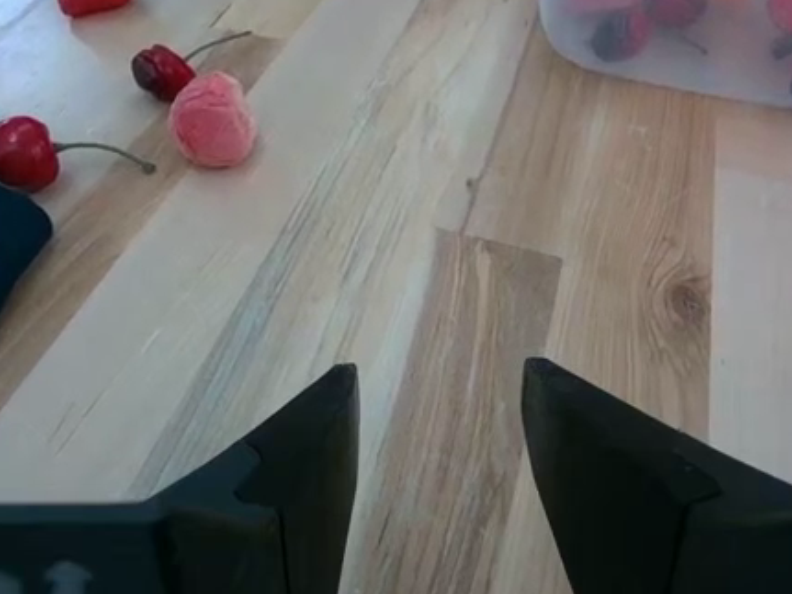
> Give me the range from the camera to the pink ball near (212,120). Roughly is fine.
About 8 inches from the camera.
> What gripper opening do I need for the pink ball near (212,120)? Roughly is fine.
Best guess: 1 inch.
